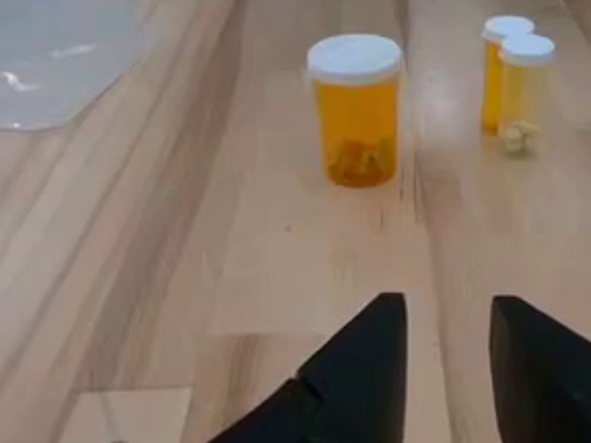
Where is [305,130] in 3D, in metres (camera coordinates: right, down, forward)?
(0.008, -0.054, 0.404)

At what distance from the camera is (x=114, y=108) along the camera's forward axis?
448 mm

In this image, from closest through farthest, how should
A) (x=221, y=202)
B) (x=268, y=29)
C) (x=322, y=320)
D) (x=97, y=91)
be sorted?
(x=322, y=320) < (x=221, y=202) < (x=97, y=91) < (x=268, y=29)

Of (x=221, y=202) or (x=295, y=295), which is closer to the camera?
(x=295, y=295)

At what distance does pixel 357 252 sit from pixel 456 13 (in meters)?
0.308

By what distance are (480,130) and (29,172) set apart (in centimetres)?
25.7

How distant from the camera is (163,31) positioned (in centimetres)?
54.7

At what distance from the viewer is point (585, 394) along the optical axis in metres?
0.067

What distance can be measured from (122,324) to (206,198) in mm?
90

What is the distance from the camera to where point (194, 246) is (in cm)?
32.7

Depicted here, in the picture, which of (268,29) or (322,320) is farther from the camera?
(268,29)

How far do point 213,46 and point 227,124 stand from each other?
0.121m

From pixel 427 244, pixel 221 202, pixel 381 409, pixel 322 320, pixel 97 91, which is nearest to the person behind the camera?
pixel 381 409

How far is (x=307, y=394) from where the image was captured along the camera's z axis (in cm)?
7.2

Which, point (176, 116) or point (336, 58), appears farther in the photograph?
point (176, 116)

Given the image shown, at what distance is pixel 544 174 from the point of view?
1.134 ft

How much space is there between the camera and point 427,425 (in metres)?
0.233

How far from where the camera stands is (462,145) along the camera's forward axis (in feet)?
1.233

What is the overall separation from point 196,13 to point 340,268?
347 mm

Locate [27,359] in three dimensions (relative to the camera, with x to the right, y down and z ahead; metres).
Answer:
(-0.104, 0.054, 0.281)

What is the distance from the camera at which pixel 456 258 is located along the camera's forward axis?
0.987 ft

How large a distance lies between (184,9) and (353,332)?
0.540 m

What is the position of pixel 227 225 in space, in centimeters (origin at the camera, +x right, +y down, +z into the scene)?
(-3.2, 0.2, 33.7)
